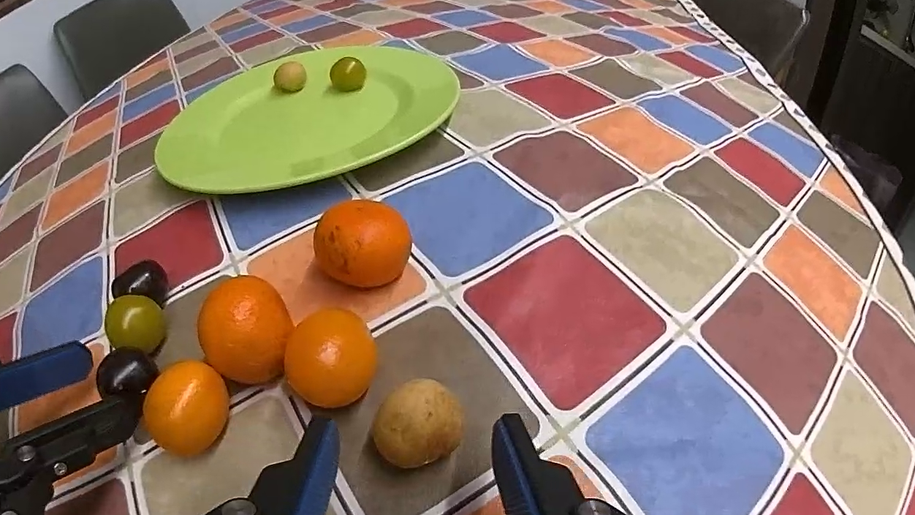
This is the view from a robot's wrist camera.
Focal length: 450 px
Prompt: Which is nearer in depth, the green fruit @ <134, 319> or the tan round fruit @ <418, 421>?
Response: tan round fruit

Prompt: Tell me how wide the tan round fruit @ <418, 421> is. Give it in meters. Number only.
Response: 0.029

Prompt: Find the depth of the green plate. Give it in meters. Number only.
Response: 0.290

